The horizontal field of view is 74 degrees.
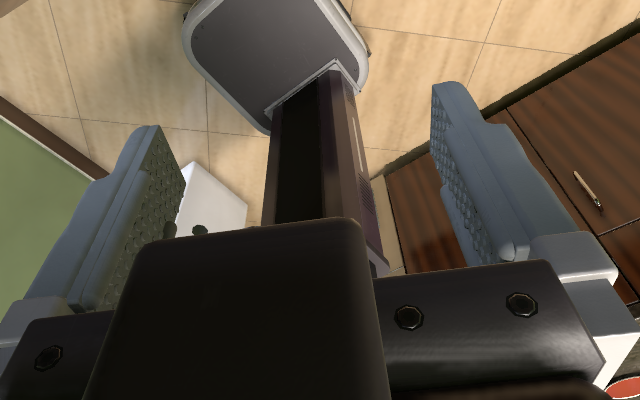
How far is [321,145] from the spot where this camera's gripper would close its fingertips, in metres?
0.77

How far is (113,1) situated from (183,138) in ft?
1.64

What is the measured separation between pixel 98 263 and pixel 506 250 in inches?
3.70

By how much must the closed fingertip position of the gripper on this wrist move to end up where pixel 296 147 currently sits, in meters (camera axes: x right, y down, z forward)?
(-0.047, -0.099, 0.834)

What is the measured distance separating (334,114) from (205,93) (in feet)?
2.25

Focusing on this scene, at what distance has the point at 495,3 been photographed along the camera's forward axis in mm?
1306

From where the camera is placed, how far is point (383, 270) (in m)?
0.72

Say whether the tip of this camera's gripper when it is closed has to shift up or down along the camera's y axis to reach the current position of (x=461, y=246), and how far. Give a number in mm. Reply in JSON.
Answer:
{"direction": "down", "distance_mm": 36}

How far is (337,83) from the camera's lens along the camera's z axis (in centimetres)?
109.7

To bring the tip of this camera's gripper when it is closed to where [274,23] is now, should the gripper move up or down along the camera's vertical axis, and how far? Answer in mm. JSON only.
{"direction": "up", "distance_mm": 428}

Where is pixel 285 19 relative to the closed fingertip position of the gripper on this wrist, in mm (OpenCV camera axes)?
(-80, -436, 925)

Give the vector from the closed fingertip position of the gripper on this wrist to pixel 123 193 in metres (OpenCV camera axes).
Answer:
(-0.049, 0.021, -0.034)

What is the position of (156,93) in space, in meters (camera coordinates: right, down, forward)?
(-0.566, -0.369, 1.474)

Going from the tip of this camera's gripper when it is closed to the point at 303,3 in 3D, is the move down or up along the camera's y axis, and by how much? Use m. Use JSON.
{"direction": "up", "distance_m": 0.465}

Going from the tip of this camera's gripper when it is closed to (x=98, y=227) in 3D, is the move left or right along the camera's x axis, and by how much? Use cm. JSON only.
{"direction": "left", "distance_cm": 5.1}

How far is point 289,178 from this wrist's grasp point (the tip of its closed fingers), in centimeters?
76.7

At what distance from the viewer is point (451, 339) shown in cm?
6.5

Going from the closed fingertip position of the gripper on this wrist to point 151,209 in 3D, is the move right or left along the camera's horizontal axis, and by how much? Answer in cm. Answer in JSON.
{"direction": "left", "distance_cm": 4.6}

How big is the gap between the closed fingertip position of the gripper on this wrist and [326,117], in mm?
849

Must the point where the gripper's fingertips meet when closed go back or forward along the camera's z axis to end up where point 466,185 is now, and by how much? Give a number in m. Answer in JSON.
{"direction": "back", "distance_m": 0.048}
